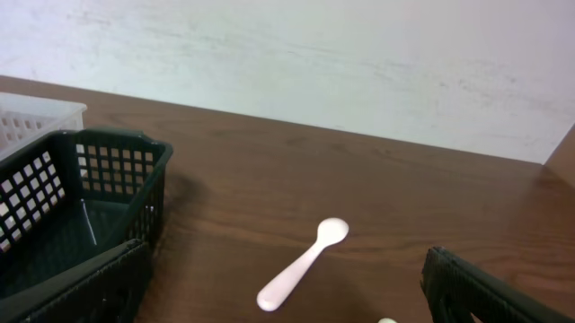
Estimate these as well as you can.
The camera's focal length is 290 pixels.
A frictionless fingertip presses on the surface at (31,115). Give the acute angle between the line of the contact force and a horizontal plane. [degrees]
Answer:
Around 10 degrees
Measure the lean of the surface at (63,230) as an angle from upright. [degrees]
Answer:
Around 88 degrees
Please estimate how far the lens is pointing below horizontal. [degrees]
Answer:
Around 31 degrees
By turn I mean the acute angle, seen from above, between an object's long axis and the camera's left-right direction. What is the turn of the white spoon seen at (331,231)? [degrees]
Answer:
Around 51 degrees
